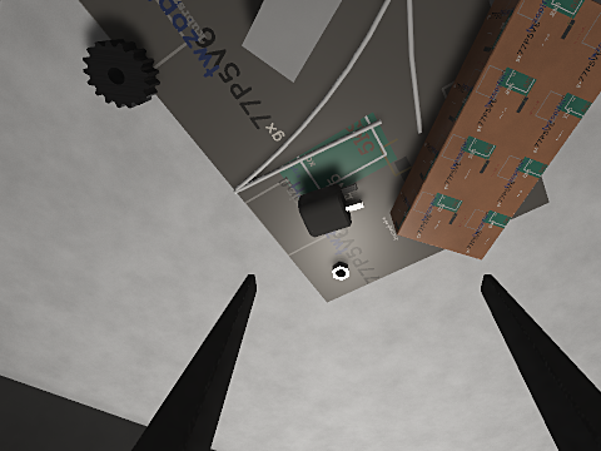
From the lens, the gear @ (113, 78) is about 31.4cm away.
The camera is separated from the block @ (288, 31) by 25.8cm.
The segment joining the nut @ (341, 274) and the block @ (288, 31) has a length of 27.0cm.
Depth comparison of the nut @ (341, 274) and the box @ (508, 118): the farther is the nut.
